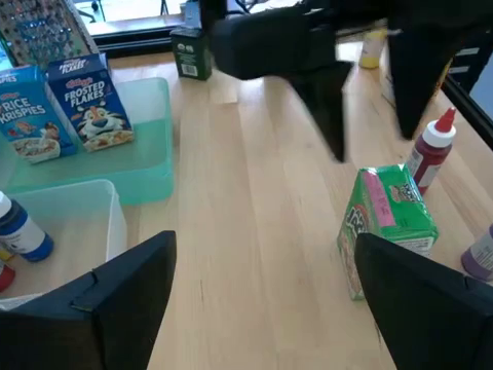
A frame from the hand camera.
> If the photo were rotated 180 degrees, which side of the blue-capped bottle at column 6, row 217 would the red-capped bottle at column 432, row 147 be on, right or left?
1) left
2) right
1)
> If the blue-capped bottle at column 6, row 217 and the red-capped bottle at column 432, row 147 were accidentally swapped, on which side of the red-capped bottle at column 432, row 147 would the blue-capped bottle at column 6, row 217 then be, left or right?
1) right
2) left
1)
> If y counts upward from the bottom of the image, does max(y of the red-capped bottle at column 432, row 147, y of the blue-capped bottle at column 6, row 217) equal the y of the red-capped bottle at column 432, row 147?
1) yes
2) no
1)
